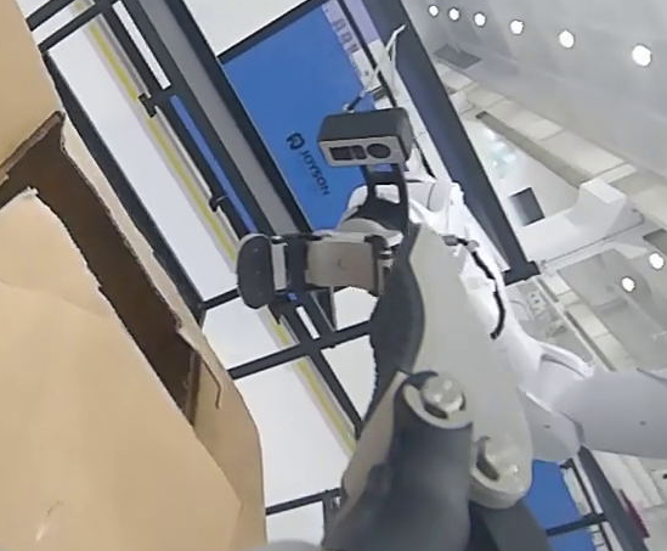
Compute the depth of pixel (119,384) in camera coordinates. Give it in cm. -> 28.4 cm
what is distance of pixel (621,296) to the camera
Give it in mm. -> 6424 mm
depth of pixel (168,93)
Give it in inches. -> 118.1 in
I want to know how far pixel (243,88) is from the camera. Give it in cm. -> 302.8 cm
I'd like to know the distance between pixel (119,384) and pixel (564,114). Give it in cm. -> 699.8 cm
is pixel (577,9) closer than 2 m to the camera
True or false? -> False
